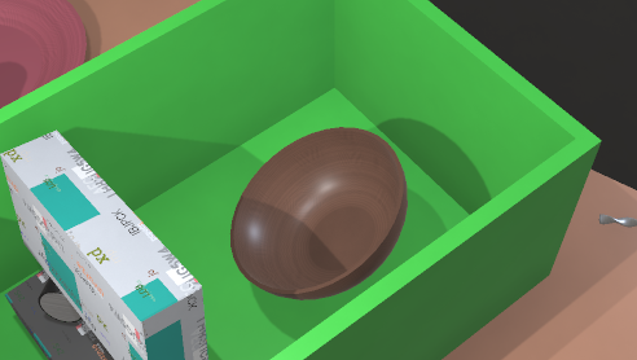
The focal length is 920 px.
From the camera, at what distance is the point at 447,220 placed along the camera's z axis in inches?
29.09

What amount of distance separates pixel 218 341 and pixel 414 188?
0.204m

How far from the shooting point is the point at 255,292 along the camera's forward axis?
2.310ft

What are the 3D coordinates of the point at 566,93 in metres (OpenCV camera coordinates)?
(0.331, -0.115, 1.238)

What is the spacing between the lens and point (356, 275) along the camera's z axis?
1.950 ft

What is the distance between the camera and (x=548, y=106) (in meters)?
0.590

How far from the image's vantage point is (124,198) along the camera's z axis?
2.390 feet

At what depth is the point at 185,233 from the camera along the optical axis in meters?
0.735

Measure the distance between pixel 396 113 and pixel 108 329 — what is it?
12.08 inches

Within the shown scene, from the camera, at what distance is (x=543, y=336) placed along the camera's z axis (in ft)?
2.244

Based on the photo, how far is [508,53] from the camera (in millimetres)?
1244

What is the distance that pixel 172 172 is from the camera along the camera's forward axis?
747 millimetres

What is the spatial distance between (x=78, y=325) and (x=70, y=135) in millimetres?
133

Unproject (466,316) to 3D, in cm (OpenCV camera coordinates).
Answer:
(10.2, 9.4, 64.1)

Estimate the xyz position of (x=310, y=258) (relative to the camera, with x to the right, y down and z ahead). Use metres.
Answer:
(-0.006, 0.057, 0.670)
